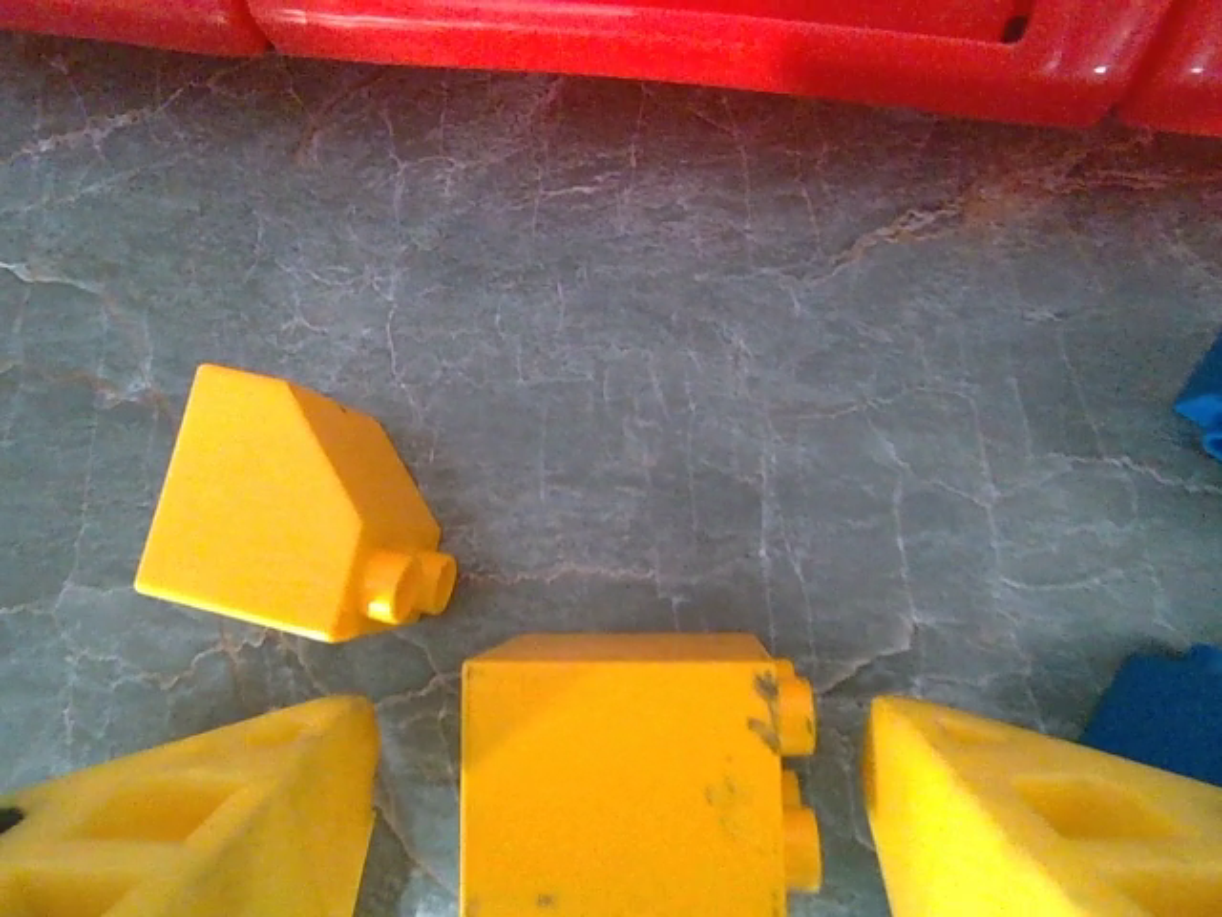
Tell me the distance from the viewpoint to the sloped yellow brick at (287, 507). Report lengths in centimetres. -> 9.7 cm.
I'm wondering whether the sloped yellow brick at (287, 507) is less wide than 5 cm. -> Yes.
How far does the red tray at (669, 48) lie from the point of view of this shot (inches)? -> 3.9 in.
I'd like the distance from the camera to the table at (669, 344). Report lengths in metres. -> 0.127 m.
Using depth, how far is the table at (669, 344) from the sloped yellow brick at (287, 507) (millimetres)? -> 65 mm.
